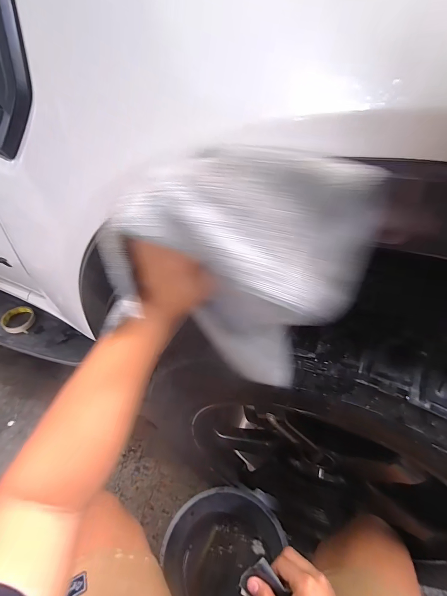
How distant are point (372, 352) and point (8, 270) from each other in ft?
2.987

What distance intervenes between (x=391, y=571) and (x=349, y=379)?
1.394 feet

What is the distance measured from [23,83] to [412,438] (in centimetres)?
57.9

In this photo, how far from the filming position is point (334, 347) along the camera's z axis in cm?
36.0

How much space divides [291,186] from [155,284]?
16.6cm

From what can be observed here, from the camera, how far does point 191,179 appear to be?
249mm

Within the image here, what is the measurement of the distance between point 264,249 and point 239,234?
0.023m

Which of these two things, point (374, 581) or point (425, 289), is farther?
point (374, 581)

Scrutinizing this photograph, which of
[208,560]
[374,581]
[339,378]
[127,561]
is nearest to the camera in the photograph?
[339,378]

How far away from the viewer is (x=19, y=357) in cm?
121.8

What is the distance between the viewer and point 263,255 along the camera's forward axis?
241 mm

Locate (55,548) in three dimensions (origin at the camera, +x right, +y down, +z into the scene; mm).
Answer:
(-147, 219, 265)

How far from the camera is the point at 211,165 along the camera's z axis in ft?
0.817

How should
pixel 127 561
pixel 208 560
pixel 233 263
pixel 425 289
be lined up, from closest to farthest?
pixel 233 263
pixel 425 289
pixel 127 561
pixel 208 560

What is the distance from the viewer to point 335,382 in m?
0.356

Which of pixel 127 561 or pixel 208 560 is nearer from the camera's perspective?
pixel 127 561

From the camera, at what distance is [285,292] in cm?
24.4

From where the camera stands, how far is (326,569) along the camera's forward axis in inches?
20.18

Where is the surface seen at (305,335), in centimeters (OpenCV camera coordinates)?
(10.4, 4.7, 38.3)

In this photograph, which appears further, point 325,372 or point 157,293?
point 325,372

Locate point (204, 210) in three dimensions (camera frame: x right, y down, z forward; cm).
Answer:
(-1.5, -7.2, 24.7)

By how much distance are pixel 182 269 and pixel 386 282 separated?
0.298 metres

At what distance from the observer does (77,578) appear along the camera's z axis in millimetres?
504
